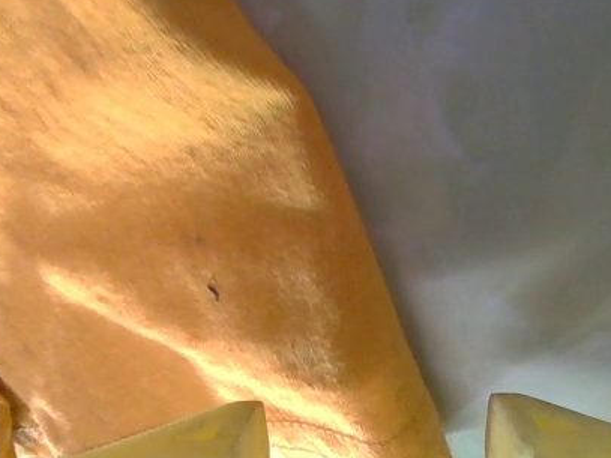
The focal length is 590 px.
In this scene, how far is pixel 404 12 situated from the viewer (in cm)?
7.6

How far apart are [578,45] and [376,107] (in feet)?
0.096

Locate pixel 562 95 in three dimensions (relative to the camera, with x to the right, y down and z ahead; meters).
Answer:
(0.034, -0.018, 0.074)

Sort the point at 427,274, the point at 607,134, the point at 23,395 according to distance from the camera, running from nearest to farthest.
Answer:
the point at 607,134, the point at 427,274, the point at 23,395

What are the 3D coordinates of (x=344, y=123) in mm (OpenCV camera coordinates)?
(6, -16, 89)

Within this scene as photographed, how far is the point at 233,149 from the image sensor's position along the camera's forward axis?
0.092 meters

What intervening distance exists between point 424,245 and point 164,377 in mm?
68

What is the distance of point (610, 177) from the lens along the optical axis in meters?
0.078

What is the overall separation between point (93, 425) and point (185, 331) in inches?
2.03

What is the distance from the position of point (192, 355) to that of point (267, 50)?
2.48 inches

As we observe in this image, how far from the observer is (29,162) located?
0.111 meters

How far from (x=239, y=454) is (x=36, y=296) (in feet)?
0.238

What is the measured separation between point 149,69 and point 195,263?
3.5 cm

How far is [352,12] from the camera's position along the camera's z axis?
0.079m

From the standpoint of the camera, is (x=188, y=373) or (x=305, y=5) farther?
(x=188, y=373)

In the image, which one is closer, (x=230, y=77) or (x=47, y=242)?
(x=230, y=77)

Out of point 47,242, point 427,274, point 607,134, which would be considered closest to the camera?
point 607,134

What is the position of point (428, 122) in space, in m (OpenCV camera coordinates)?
(0.018, -0.016, 0.084)

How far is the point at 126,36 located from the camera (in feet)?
0.285

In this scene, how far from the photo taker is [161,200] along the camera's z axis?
10.4 centimetres

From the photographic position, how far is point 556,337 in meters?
0.096

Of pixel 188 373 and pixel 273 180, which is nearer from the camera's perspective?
pixel 273 180

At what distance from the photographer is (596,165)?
78 mm
